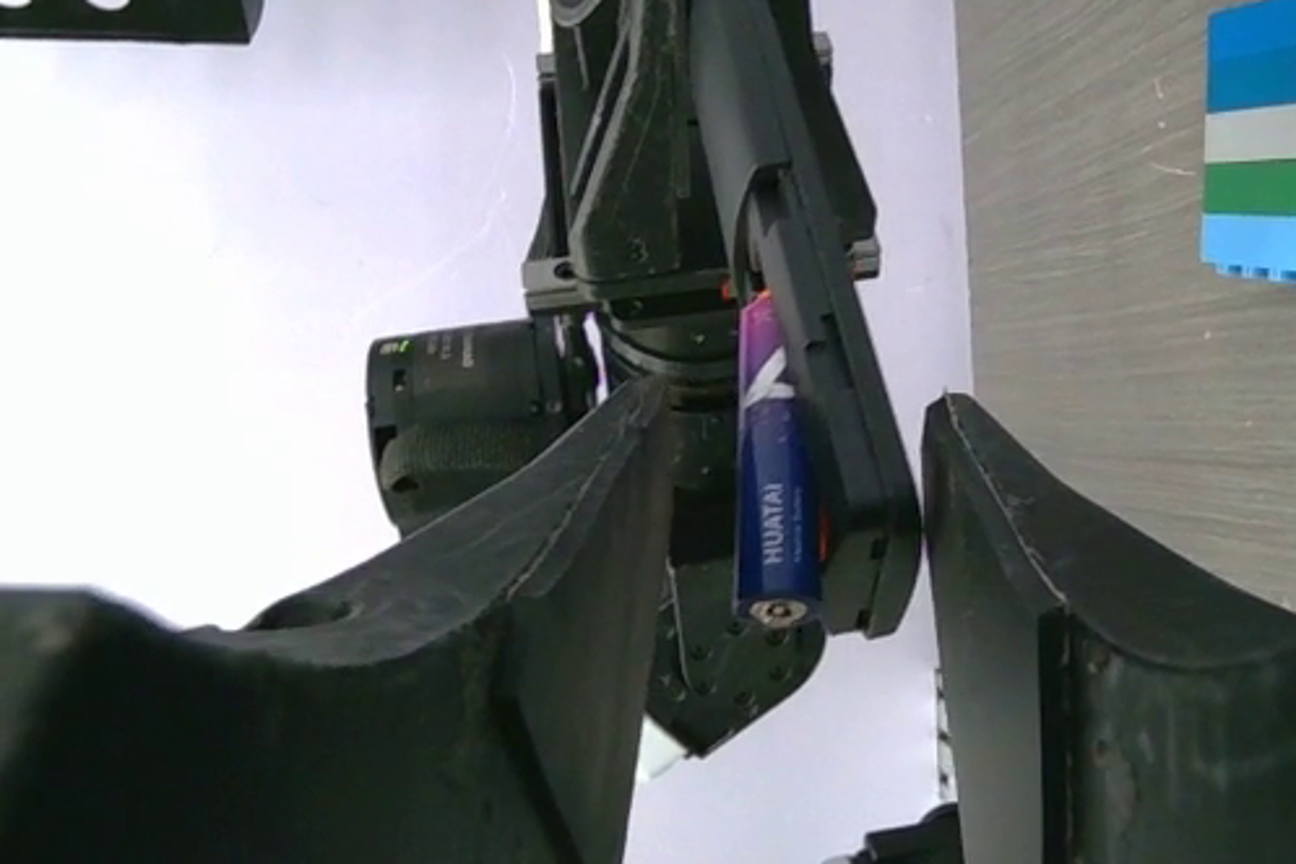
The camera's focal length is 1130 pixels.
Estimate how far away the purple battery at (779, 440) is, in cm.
14.4
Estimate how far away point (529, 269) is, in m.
0.246
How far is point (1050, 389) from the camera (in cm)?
64.2
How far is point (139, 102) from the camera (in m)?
0.705
